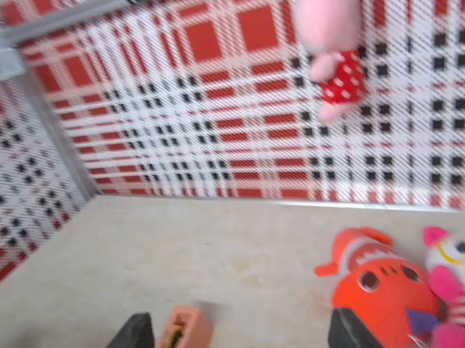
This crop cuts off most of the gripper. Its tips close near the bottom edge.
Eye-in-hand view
### How much more forward travel do the fingers need to be level with the orange toy at x=384, y=287?
20.0 centimeters

### Looking at the image, is the orange toy at x=384, y=287 situated on the gripper's left or right?
right

